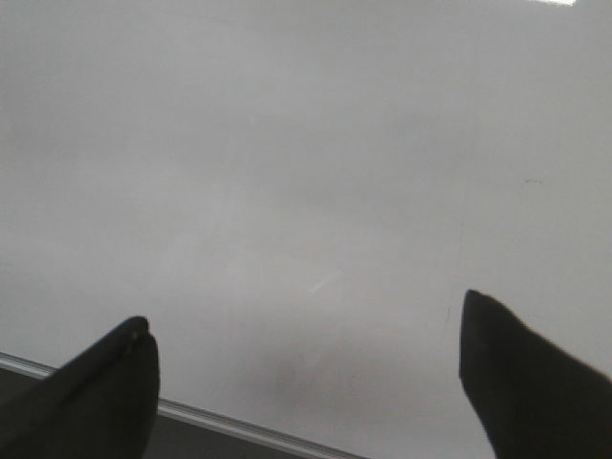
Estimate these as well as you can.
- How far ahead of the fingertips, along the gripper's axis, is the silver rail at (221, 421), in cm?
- 20.4cm
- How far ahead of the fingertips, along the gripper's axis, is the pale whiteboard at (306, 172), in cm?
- 19.4cm
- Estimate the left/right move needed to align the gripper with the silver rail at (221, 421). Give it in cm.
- left 7.0cm
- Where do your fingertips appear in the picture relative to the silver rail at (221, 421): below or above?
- above
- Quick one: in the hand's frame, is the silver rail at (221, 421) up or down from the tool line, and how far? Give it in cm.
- down 21.8cm
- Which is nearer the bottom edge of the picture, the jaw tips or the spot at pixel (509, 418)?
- the spot at pixel (509, 418)
